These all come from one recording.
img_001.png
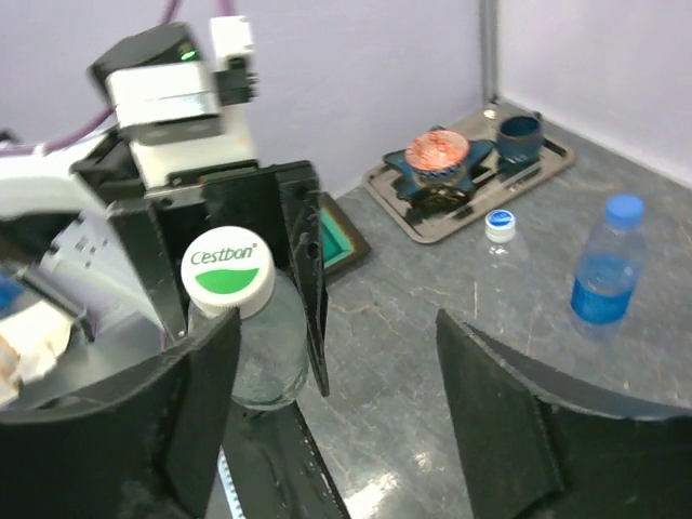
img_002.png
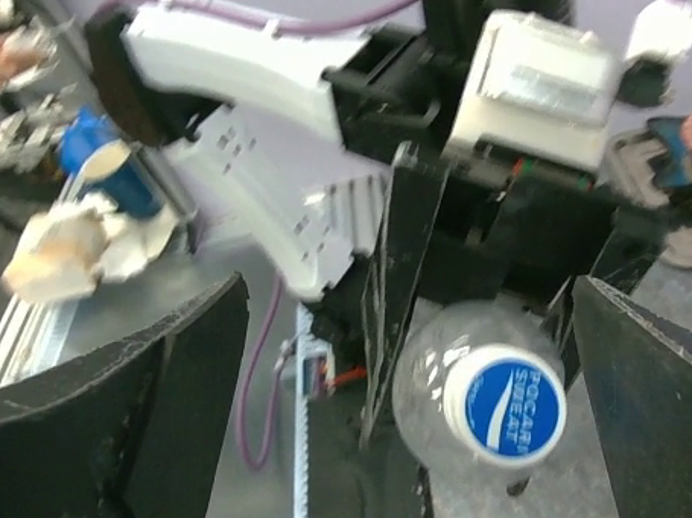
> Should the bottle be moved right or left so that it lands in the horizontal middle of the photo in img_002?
left
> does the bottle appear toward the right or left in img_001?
right
